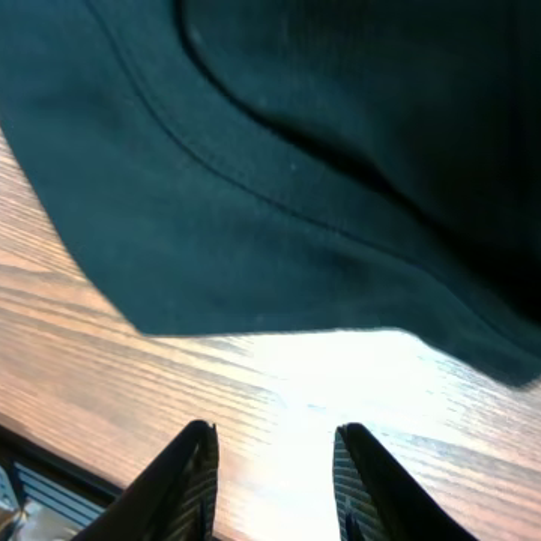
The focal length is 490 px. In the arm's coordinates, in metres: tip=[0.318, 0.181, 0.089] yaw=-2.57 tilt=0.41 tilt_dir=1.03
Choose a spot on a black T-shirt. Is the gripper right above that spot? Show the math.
Black T-shirt: at (453, 170)
Going straight down, the gripper lands at: (373, 230)
Error right in the picture ~ 0.021 m
Error up in the picture ~ 0.023 m
Picture right, in the arm's axes = (cos(yaw), sin(yaw)) = (cos(-2.57), sin(-2.57)) = (-0.841, -0.541)
Picture up, in the arm's axes = (-sin(yaw), cos(yaw)) = (0.541, -0.841)
Move = error right * picture right + error up * picture up = 0.021 * (-0.841, -0.541) + 0.023 * (0.541, -0.841) = (-0.005, -0.031) m
Goal = tip + move = (0.318, 0.181) + (-0.005, -0.031) = (0.313, 0.150) m
Length of the move = sqrt((-0.005)**2 + (-0.031)**2) = 0.031 m
Lined up (within 0.02 m)? 0.031 >= 0.02, so no
